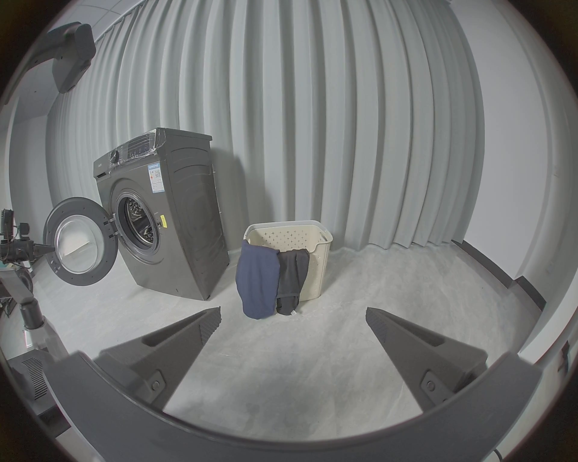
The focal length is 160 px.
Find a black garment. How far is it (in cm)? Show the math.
Position in the image: (293, 280)
Edge pixels: (278, 281), (304, 282)
Span in pixels = sqrt((304 - 278)^2 + (282 - 281)^2) = 26 px
True span ≈ 11.0 cm
Depth = focal length * true span / span in pixels = 160 * 11.0 / 26 = 67.7 cm
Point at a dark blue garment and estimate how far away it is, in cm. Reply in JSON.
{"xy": [257, 280], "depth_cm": 59.8}
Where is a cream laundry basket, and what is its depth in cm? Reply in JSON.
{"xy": [307, 232], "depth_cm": 86.5}
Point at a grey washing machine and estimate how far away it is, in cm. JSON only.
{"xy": [180, 210], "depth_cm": 56.4}
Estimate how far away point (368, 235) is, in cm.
118.0
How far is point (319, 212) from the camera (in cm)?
109.8
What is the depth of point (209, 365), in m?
0.451
